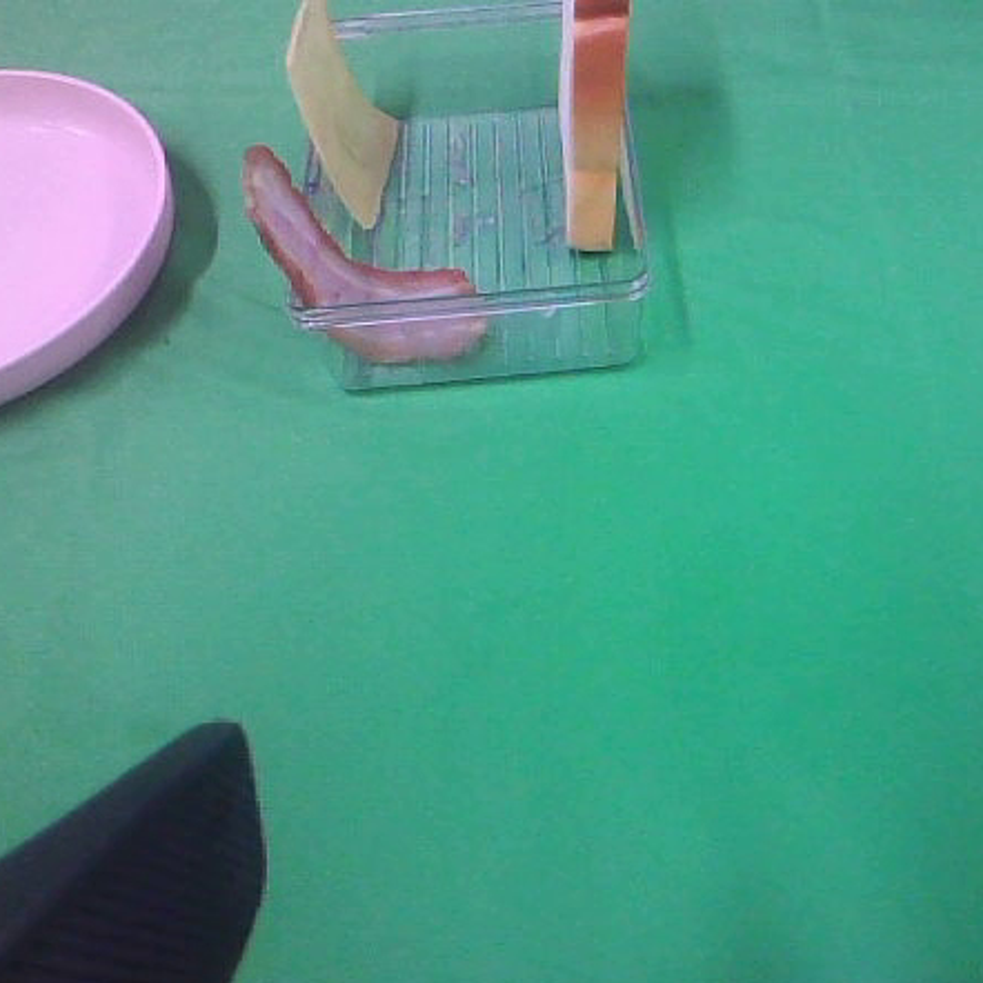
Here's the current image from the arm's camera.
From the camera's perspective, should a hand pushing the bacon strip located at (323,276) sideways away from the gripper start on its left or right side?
right

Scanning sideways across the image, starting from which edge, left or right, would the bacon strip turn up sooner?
left

